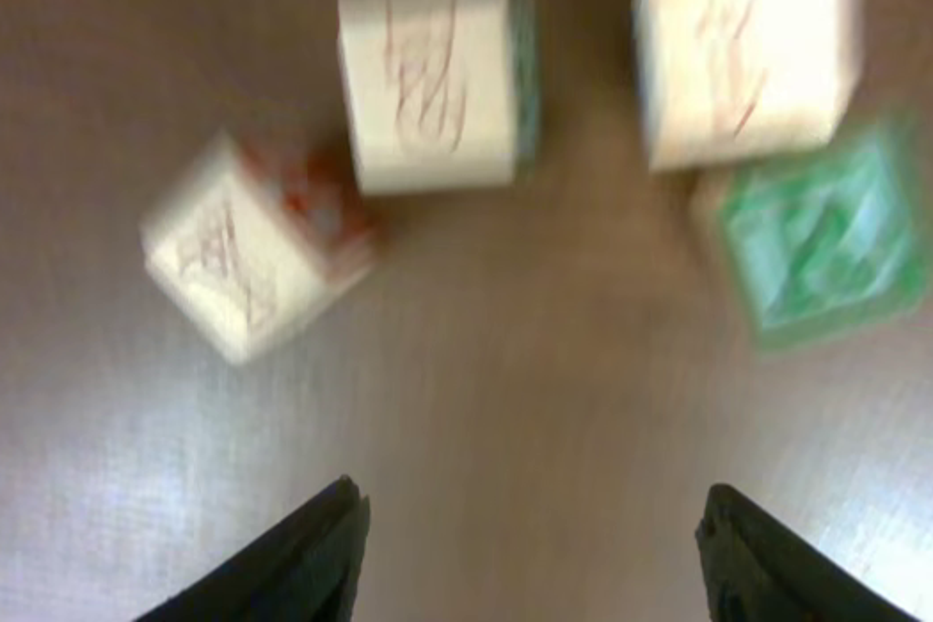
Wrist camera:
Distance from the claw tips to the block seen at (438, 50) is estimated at 8.0 centimetres.
